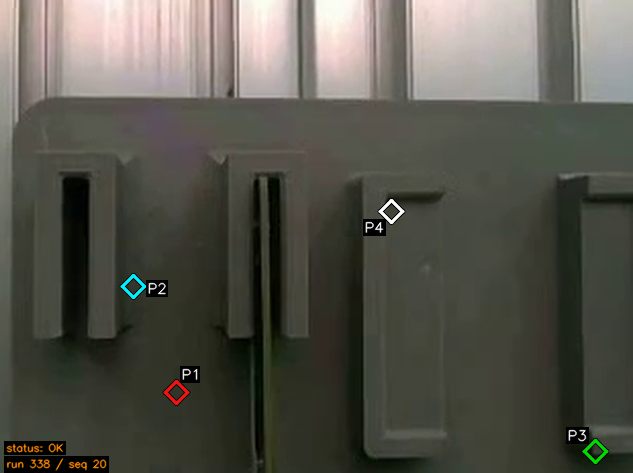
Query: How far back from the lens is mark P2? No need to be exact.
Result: ~17 cm
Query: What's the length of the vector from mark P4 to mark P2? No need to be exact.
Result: ~6 cm
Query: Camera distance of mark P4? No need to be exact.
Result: ~17 cm
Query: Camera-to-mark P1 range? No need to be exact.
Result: ~17 cm
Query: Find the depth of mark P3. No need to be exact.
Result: ~17 cm
